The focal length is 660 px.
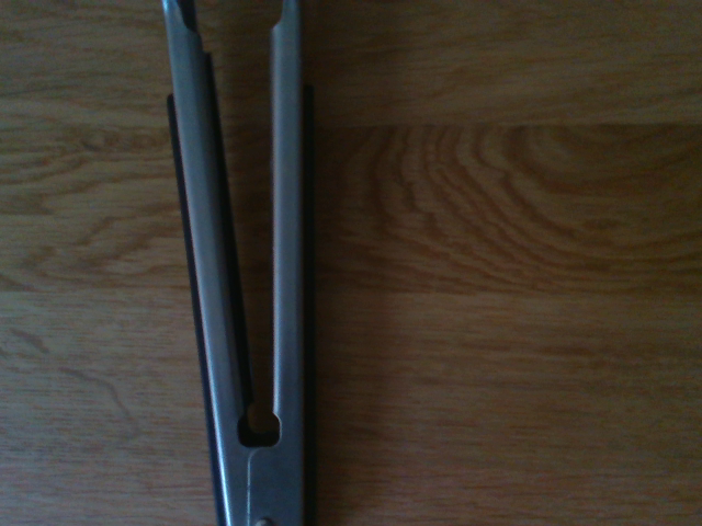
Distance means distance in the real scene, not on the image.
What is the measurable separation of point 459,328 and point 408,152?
56mm

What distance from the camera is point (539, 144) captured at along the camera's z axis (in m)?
0.20

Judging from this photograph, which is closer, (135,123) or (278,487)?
(278,487)

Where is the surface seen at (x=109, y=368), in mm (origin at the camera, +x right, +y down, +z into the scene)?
(-75, 35, 207)

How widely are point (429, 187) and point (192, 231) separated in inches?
2.84

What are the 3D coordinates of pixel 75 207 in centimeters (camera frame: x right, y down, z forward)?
(-8.6, -1.5, 20.9)

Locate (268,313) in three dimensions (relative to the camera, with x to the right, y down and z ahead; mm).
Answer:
(-26, 18, 205)

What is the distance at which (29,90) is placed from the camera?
0.693 ft

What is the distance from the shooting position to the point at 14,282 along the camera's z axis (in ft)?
0.69

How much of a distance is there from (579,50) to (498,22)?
0.03 m

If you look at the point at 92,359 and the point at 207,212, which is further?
the point at 92,359

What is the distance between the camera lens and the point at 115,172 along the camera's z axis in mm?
209

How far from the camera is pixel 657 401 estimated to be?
19.9cm

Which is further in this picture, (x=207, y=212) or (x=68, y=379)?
(x=68, y=379)

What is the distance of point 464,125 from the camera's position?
0.20m

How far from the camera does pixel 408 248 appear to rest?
203 millimetres

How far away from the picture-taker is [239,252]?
20.6 cm

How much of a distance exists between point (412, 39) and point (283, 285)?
87mm

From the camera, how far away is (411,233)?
203mm
